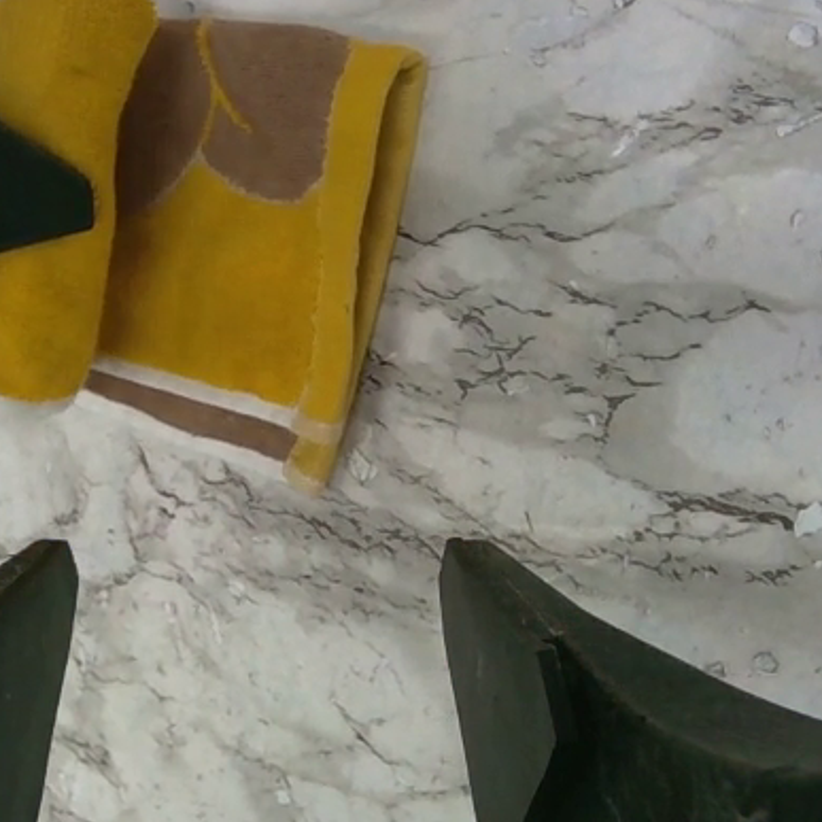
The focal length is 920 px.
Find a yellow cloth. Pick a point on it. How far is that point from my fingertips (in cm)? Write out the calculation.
Where the fingertips would meet: at (259, 555), depth ≈ 14.9 cm
Yellow cloth: at (236, 126), depth ≈ 27.2 cm
Forward = object depth - fingertip depth = 27.2 - 14.9 = 12.3 cm
Right of the fingertips ≈ -1.3 cm
Down from the fingertips ≈ -11.2 cm
Straight-line distance = √(forward² + right² + down²) = √(12.3² + (-1.3)² + (-11.2)²) = 16.7 cm
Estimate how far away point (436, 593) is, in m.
0.273
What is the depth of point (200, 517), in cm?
32.1
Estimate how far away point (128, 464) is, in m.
0.337
